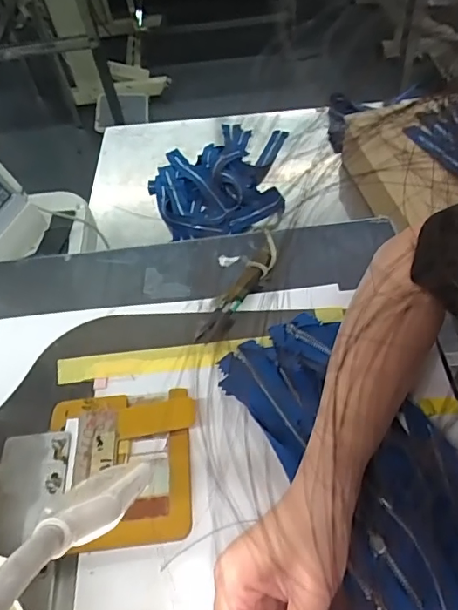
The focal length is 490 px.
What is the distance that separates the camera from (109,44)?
251.0 centimetres

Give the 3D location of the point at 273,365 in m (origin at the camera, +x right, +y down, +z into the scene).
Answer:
(0.037, 0.050, 0.406)

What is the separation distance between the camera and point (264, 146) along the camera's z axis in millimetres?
990

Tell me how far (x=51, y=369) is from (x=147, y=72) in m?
2.203

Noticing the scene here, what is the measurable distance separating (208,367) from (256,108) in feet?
7.130

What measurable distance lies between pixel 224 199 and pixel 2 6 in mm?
1963

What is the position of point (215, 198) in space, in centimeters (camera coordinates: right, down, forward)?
(-2.4, -20.1, 91.7)

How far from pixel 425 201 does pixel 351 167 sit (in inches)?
6.78

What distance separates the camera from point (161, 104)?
2208mm

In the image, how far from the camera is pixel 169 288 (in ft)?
1.556

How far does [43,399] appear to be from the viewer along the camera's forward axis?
41.4cm

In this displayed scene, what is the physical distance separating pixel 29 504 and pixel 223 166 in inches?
27.97

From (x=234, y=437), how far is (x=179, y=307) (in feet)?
0.446

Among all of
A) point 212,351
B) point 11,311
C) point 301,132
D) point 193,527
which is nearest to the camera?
point 193,527

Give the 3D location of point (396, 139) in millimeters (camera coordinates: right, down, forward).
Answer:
(336, -332, 970)

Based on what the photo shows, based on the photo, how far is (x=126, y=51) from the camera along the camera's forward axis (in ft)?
8.299

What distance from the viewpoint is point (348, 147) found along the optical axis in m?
0.991

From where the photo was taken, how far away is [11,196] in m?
0.676

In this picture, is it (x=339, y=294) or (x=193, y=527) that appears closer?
(x=193, y=527)

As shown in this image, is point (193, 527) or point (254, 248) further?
point (254, 248)

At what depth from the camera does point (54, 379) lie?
424mm

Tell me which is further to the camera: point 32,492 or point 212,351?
point 212,351

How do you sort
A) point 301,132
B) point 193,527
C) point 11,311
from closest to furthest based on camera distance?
point 193,527
point 11,311
point 301,132
